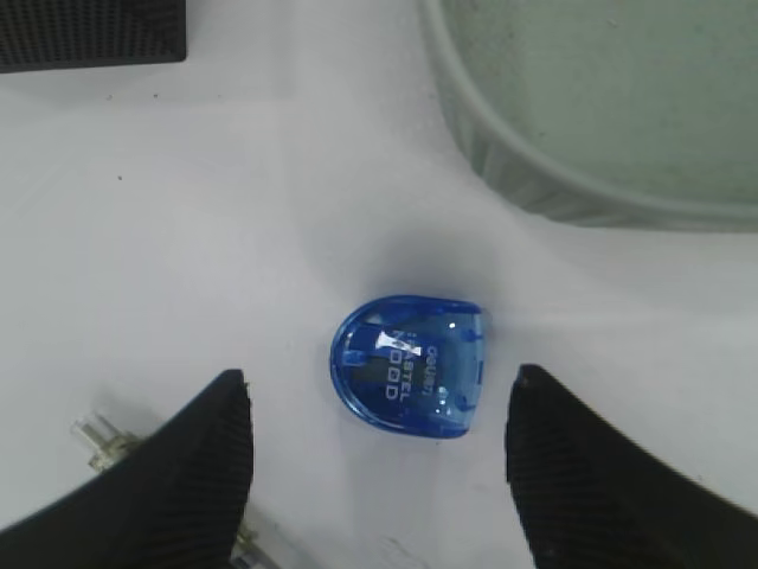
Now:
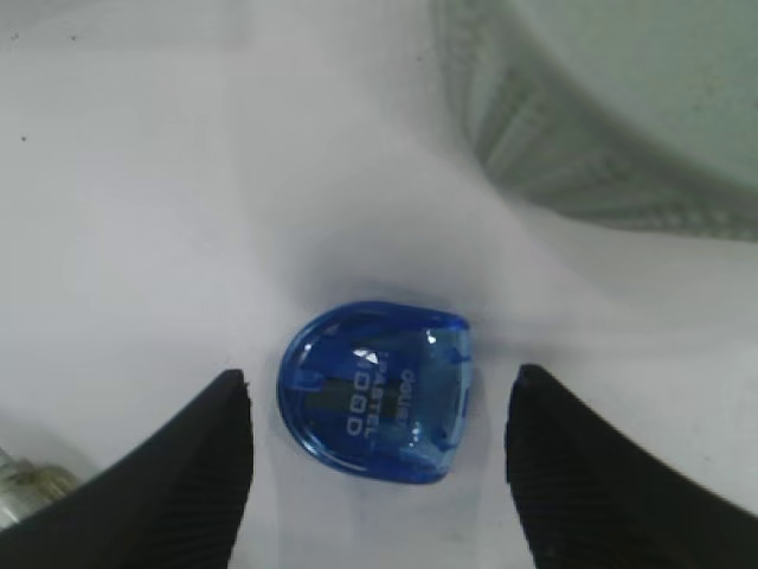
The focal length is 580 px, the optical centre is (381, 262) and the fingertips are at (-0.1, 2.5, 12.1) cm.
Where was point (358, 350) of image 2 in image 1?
[391, 332]
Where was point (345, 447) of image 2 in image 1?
[385, 410]
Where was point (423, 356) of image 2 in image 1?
[444, 335]
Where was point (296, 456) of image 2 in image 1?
[347, 418]
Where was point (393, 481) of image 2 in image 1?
[426, 437]
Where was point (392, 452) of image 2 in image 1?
[423, 413]
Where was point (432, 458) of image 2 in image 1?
[456, 417]
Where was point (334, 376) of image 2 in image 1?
[373, 354]
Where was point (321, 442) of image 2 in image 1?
[366, 406]
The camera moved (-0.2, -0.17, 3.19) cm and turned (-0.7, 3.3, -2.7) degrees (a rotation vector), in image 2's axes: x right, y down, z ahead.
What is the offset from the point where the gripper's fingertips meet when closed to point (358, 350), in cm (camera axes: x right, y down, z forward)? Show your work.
In image 1: (391, 332)
Lens distortion: small
With the camera's turn undone = (391, 332) rotated by (0.7, -3.3, 2.7) degrees = (354, 324)
Disparity in y = 324 − 350 = -26 px
Pixels from centre = 324 − 262 = 62 px
Depth = (focal length × move down − pixels from centre × move ahead) / disparity = (580 × (-0.17) − 62 × 3.19) / (-26) = (-98.6 − 197.78) / (-26) = -296.38 / (-26) = 11.4 cm
Right of the camera = (x − centre x) × depth / focal length = (358 − 381) × 11.4 / 580 = -0.5 cm
Down from the camera = (y − centre y) × depth / focal length = (350 − 262) × 11.4 / 580 = 1.7 cm
Offset = (right, down, depth) − fingertips = (-0.5, 1.7, 11.4) − (-0.1, 2.5, 12.1) = (-0.4, -0.8, -0.7) cm
If I closed now, would that point be between the fingertips? maybe
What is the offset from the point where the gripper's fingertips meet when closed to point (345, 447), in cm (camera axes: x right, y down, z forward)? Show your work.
In image 1: (385, 410)
Lens distortion: small
With the camera's turn undone = (385, 410) rotated by (0.7, -3.3, 2.7) degrees = (345, 402)
Disparity in y = 402 − 447 = -45 px
Pixels from centre = 402 − 262 = 140 px
Depth = (focal length × move down − pixels from centre × move ahead) / disparity = (580 × (-0.17) − 140 × 3.19) / (-45) = (-98.6 − 446.6) / (-45) = -545.2 / (-45) = 12.1 cm
Right of the camera = (x − centre x) × depth / focal length = (345 − 381) × 12.1 / 580 = -0.8 cm
Down from the camera = (y − centre y) × depth / focal length = (447 − 262) × 12.1 / 580 = 3.9 cm
Offset = (right, down, depth) − fingertips = (-0.8, 3.9, 12.1) − (-0.1, 2.5, 12.1) = (-0.7, 1.4, 0.0) cm
If I closed now, would that point be between the fingertips? maybe
